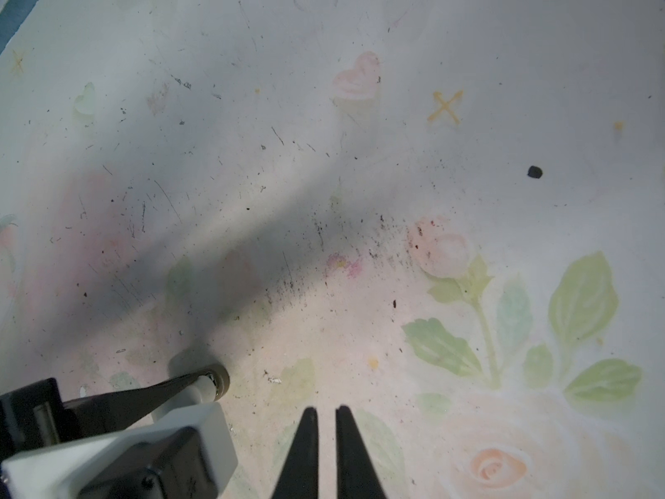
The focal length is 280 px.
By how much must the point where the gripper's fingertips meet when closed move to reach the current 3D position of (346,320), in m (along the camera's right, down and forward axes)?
(0.014, -0.004, 0.118)

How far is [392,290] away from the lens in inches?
7.97

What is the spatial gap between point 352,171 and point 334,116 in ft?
0.143

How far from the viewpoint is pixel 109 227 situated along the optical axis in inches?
11.13

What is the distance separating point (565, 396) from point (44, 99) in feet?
1.814

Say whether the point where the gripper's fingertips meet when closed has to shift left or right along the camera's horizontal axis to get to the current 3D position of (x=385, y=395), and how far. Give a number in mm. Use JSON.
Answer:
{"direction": "right", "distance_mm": 42}

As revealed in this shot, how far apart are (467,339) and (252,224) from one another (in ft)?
0.591

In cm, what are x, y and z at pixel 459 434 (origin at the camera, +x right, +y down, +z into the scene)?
(8.4, 11.5, 18.6)

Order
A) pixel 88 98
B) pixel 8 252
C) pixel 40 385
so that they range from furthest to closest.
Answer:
1. pixel 8 252
2. pixel 88 98
3. pixel 40 385

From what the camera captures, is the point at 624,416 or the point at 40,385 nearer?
the point at 40,385

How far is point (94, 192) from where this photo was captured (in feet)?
0.954

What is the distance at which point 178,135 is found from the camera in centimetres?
26.3

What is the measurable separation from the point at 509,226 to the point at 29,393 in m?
0.271

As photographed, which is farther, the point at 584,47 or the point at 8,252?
the point at 8,252

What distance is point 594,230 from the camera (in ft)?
0.568

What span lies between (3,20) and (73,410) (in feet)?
1.624

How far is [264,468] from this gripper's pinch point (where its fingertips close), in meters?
0.181

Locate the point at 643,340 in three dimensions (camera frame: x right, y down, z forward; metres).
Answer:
(0.177, 0.049, 0.164)

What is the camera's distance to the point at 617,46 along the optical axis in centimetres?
17.6

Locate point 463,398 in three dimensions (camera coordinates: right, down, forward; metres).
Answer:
(0.087, 0.093, 0.186)

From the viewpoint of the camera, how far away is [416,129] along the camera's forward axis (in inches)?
8.03

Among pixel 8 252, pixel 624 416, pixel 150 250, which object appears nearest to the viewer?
pixel 624 416

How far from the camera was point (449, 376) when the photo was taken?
0.621 feet

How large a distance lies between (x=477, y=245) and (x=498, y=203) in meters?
0.029

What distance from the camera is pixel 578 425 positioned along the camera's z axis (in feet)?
0.555

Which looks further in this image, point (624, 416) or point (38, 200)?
point (38, 200)

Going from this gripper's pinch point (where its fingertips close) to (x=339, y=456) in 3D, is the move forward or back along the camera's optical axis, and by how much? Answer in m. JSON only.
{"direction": "back", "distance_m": 0.021}
